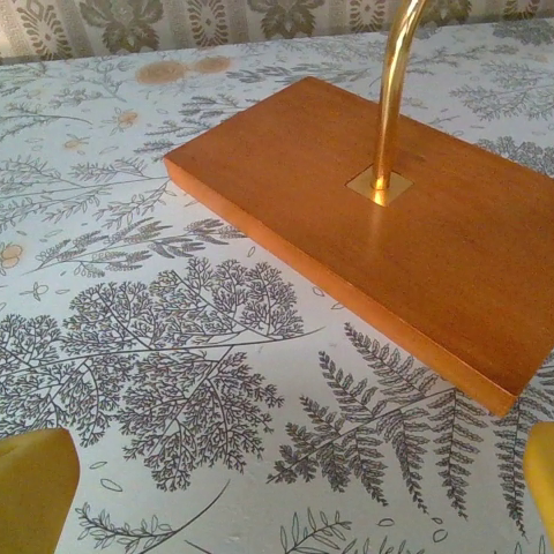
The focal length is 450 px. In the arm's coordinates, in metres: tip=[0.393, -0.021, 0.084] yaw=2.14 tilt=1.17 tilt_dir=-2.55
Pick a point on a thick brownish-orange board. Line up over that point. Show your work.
Thick brownish-orange board: pixel (480, 264)
Where the gripper would land: (311, 531)
Gap right in the image: about 0.077 m
Gap up in the image: about 0.096 m
Image right, in the arm's axes = (cos(yaw), sin(yaw)) = (cos(2.14), sin(2.14)) = (-0.539, 0.842)
Image up, in the arm's axes = (-sin(yaw), cos(yaw)) = (-0.842, -0.539)
Move = gap right * image right + gap up * image up = 0.077 * (-0.539, 0.842) + 0.096 * (-0.842, -0.539) = (-0.122, 0.013) m
Goal = tip + move = (0.393, -0.021) + (-0.122, 0.013) = (0.271, -0.008) m
Length of the move = sqrt((-0.122)^2 + 0.013^2) = 0.123 m
Lined up to begin with (within 0.02 m)? 0.123 >= 0.02, so no
